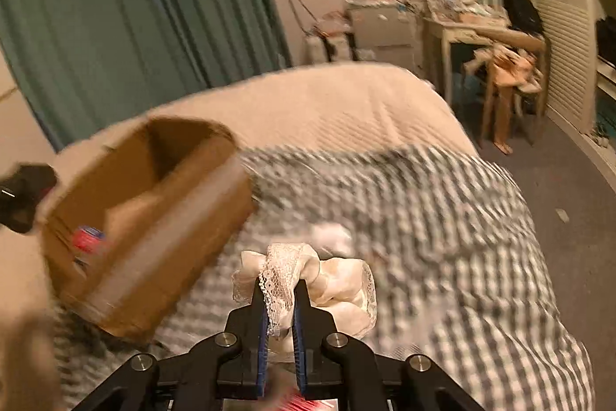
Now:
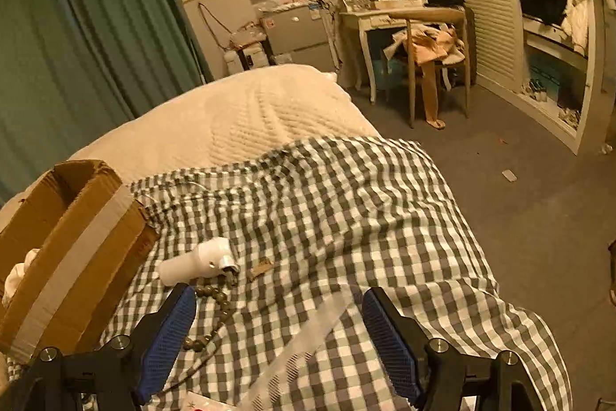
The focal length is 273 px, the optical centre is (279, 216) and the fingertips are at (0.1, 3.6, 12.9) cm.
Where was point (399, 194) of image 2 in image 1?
[497, 217]
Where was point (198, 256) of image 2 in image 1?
[313, 239]
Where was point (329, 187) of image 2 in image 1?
[440, 197]
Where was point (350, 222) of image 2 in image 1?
[457, 234]
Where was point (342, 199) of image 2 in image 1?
[451, 211]
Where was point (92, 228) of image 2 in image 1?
[199, 190]
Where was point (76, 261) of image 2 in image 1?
[176, 222]
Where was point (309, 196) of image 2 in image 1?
[421, 202]
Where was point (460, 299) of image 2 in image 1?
[535, 319]
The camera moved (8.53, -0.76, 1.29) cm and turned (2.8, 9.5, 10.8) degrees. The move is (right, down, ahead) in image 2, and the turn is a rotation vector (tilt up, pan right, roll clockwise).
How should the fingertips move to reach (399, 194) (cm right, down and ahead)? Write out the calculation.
Same point in image 1: (497, 217)
Lens distortion: too large to triangulate
Depth: about 28.5 cm
Right of the camera: about 13.5 cm
Down from the camera: about -2.4 cm
Offset = (right, down, depth) - fingertips = (13.5, -2.4, 28.5) - (0.1, 3.6, 12.9) = (13.4, -6.0, 15.6) cm
Between the fingers? no
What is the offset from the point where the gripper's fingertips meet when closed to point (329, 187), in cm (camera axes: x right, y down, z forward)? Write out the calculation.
Same point in image 1: (440, 197)
Lens distortion: too large to triangulate
Depth: about 32.5 cm
Right of the camera = (x - centre x) * depth / focal length = (329 - 279) * 32.5 / 273 = 6.0 cm
Down from the camera = (y - centre y) * depth / focal length = (187 - 216) * 32.5 / 273 = -3.5 cm
Offset = (right, down, depth) - fingertips = (6.0, -3.5, 32.5) - (0.1, 3.6, 12.9) = (5.9, -7.1, 19.6) cm
Between the fingers? no
